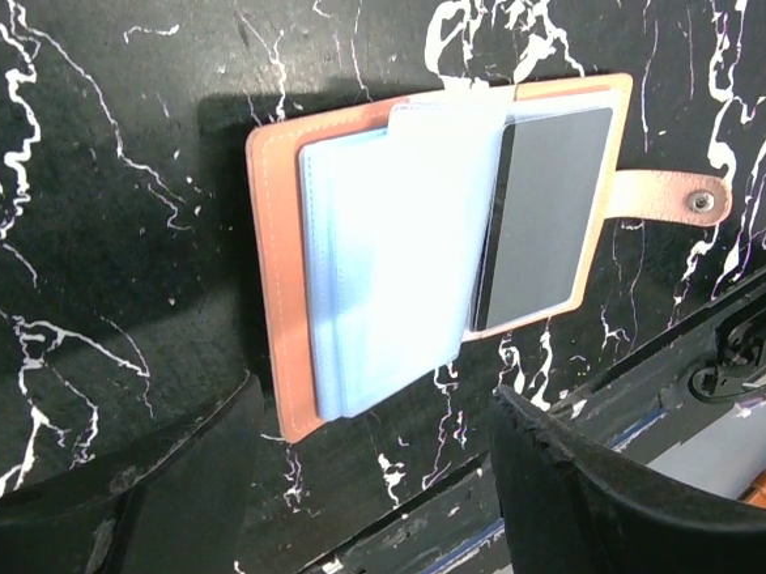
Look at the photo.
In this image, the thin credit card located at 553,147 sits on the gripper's right.
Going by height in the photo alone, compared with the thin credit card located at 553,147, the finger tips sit lower.
